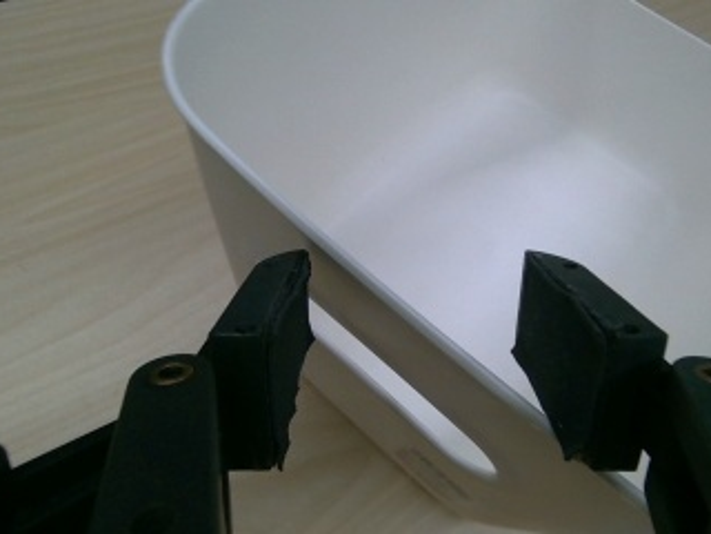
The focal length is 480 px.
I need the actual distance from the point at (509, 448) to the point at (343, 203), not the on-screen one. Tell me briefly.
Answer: roughly 0.180 m
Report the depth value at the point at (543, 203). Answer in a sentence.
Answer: Its depth is about 0.285 m.
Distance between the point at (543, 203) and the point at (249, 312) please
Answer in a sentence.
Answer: I'd say 0.247 m.
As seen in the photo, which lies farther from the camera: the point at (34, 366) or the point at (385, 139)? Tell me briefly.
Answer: The point at (385, 139), I'd say.
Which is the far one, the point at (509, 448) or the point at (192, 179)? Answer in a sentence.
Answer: The point at (192, 179) is deeper.
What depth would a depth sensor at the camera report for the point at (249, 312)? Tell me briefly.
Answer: 0.080 m.
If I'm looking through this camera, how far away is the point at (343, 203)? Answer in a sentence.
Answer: The point at (343, 203) sits about 0.264 m away.
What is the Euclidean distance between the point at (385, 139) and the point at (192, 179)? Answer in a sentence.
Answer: It comes to 0.111 m.
